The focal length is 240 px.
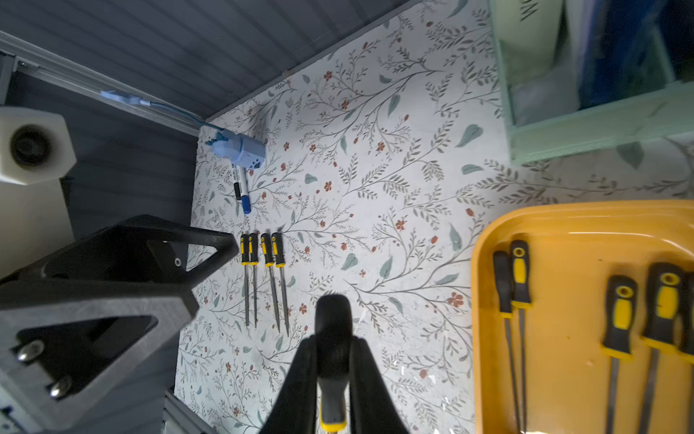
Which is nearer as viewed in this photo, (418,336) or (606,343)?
(606,343)

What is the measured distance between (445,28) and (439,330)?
373 millimetres

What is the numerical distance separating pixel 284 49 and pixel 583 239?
0.563m

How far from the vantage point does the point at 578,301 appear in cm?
22.4

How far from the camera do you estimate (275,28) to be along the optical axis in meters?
0.464

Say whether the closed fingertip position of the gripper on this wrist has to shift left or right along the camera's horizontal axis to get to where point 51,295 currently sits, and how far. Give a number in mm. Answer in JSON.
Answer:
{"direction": "left", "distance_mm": 125}

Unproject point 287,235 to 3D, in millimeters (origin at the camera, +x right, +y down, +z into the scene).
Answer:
(-95, 42, 471)

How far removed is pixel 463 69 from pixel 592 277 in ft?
0.834

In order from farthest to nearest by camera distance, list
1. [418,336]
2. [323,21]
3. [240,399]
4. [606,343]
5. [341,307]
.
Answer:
[240,399] → [323,21] → [418,336] → [606,343] → [341,307]

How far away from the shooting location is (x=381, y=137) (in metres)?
0.373

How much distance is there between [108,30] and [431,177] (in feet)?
2.135

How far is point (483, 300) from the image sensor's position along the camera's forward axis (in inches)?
9.02

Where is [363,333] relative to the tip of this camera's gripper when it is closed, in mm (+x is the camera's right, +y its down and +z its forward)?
(38, 111, 255)

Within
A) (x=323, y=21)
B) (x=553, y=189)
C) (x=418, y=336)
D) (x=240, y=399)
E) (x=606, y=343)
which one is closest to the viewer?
(x=606, y=343)

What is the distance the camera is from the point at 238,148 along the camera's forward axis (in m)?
0.496

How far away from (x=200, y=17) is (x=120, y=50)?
0.219 metres

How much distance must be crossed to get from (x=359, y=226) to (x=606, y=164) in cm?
27.2

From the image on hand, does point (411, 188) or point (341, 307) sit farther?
point (411, 188)

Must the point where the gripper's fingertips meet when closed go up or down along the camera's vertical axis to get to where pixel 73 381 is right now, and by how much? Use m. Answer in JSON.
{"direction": "down", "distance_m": 0.026}

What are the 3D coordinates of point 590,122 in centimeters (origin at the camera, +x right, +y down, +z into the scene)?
(19.2, -6.3, 18.2)

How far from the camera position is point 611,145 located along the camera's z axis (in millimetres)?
223

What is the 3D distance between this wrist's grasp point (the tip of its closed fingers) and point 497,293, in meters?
0.230

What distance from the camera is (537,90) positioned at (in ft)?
0.846

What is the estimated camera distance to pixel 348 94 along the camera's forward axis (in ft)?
1.389

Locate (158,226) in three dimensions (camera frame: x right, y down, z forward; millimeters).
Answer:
(-134, 10, 183)

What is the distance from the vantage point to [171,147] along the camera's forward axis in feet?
2.329

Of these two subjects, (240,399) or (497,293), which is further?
(240,399)
